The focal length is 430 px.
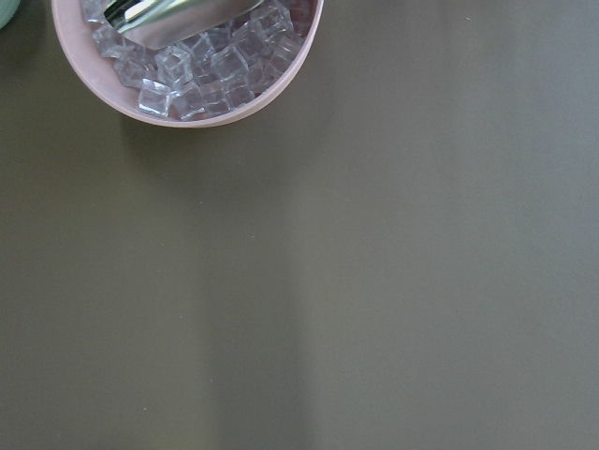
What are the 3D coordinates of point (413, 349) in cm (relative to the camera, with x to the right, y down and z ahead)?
(9.9, 11.0, 38.0)

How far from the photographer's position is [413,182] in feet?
1.24

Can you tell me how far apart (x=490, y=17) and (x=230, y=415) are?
419mm

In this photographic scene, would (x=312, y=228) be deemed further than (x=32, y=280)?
No

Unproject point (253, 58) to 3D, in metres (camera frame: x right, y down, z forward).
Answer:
(-0.037, -0.130, 0.341)

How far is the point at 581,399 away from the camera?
1.198 feet

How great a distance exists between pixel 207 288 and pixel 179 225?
6.3 cm

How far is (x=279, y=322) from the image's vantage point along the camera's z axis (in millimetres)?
392

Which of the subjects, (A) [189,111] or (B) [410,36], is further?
(B) [410,36]

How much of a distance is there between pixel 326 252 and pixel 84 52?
9.97 inches

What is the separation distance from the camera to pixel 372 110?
0.38 m

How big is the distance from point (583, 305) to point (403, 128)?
8.35 inches

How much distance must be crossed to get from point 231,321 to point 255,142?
6.44 inches

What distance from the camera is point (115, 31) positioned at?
34.4 cm

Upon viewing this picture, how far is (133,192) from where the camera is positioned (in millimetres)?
404

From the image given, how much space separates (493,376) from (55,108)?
0.47 meters

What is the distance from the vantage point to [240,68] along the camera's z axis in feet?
1.12

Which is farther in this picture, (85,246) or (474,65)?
(85,246)

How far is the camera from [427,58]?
0.37 meters

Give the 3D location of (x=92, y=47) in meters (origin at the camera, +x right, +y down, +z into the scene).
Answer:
(-0.165, -0.140, 0.343)

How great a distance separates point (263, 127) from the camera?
1.279 feet

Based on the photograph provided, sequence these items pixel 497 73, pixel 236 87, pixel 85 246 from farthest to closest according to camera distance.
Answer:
pixel 85 246, pixel 497 73, pixel 236 87

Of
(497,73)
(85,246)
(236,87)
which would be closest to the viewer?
(236,87)
